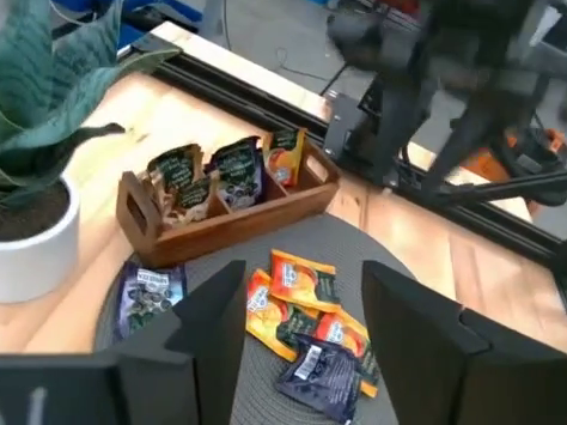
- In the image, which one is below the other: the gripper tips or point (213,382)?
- Point (213,382) appears below the gripper tips in the image.
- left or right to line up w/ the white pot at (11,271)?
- Measured against the claw, the white pot lies left.
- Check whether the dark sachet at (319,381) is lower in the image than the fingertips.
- Yes.
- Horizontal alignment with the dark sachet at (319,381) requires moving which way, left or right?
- For alignment with the dark sachet at (319,381), the direction of travel is right.
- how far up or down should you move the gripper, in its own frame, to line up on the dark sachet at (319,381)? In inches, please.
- The up/down move of the end effector in its own frame that lines it up with the dark sachet at (319,381) is 7.8 inches down.
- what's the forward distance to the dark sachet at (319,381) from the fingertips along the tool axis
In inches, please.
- Projected onto the approach axis, the distance from the fingertips to the dark sachet at (319,381) comes to 6.7 inches.
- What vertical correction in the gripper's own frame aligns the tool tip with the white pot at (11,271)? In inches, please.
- In the end effector's frame, the vertical correction needed to align with the white pot at (11,271) is 3.0 inches down.
